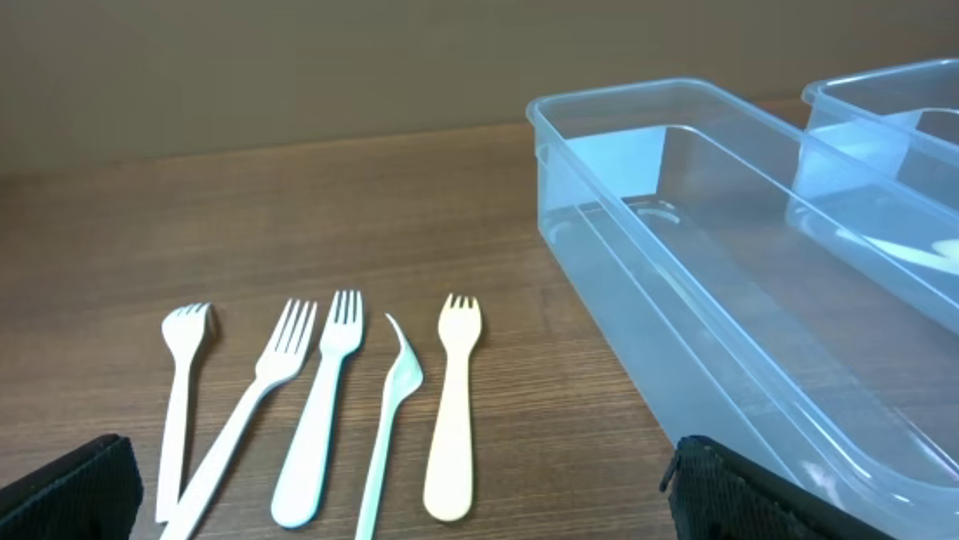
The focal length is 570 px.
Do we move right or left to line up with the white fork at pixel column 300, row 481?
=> left
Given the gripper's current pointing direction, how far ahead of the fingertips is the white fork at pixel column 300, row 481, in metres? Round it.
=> 0.13
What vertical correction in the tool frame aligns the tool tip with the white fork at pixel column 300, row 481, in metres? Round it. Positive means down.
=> 0.14
